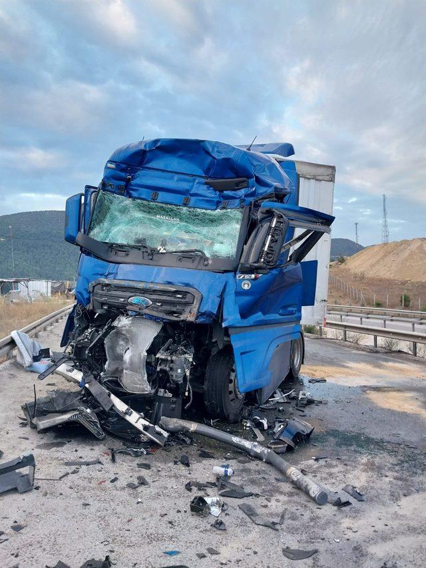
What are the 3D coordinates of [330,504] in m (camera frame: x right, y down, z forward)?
(0.92, 1.73, 3.78)

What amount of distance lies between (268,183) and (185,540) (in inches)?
161

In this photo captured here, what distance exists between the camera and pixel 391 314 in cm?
3388

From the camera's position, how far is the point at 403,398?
7.52m

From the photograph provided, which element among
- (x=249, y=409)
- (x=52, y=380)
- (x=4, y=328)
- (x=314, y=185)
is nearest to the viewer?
(x=249, y=409)

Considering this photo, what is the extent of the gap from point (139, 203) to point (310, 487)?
3829 mm

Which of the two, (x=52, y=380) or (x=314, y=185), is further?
(x=314, y=185)

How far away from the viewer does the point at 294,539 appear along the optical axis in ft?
10.5

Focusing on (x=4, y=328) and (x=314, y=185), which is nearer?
(x=314, y=185)

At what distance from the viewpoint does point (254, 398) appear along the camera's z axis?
21.7 ft

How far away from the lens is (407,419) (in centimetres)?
636

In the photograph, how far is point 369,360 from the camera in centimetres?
1158

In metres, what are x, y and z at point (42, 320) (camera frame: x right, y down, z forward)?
(-4.94, 1.05, 13.99)

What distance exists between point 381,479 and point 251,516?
1486 mm

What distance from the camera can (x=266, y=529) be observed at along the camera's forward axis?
3305mm

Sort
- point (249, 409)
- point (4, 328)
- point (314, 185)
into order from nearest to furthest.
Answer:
point (249, 409), point (314, 185), point (4, 328)

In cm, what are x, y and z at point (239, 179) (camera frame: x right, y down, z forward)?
(32, -126, 582)

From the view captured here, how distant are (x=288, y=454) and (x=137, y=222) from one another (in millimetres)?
3184

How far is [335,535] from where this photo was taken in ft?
10.7

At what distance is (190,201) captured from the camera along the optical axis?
235 inches

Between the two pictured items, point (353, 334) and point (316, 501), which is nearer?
point (316, 501)

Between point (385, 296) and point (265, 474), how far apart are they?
55033 mm

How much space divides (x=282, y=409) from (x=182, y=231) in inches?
113
